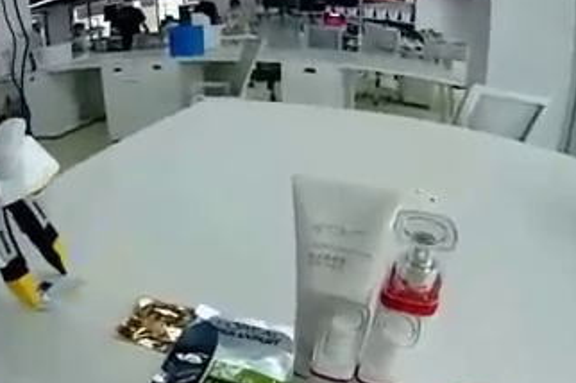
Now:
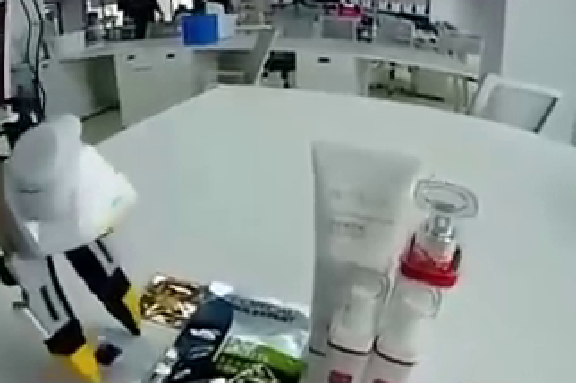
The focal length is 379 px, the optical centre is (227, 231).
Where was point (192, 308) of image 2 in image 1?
[178, 332]
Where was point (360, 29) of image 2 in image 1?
[346, 38]
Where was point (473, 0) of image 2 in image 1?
[458, 7]
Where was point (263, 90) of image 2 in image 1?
[249, 103]
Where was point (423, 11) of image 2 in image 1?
[408, 19]
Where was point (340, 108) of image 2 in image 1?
[325, 122]
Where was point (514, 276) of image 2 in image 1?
[498, 291]
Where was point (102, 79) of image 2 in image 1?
[89, 91]
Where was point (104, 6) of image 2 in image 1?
[91, 16]
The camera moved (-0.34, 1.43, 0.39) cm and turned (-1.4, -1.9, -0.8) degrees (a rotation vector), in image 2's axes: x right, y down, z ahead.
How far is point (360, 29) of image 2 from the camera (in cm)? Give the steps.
Match in image 1: (346, 38)
Lens distortion: too large to triangulate
Estimated depth ≈ 361.0 cm
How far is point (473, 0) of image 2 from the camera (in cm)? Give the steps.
Match in image 1: (458, 7)
Lens distortion: too large to triangulate
Estimated depth ≈ 349.9 cm
